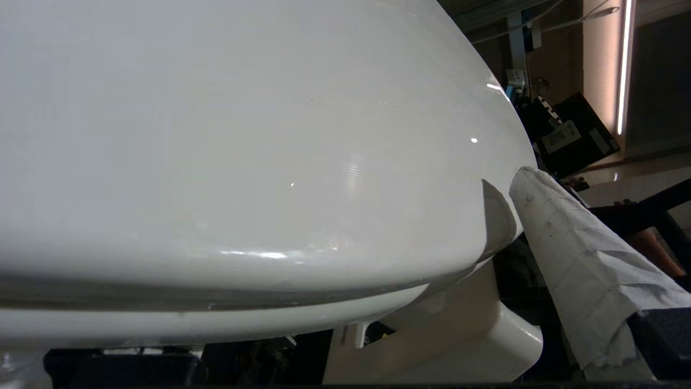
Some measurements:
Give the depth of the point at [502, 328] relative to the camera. 278 millimetres
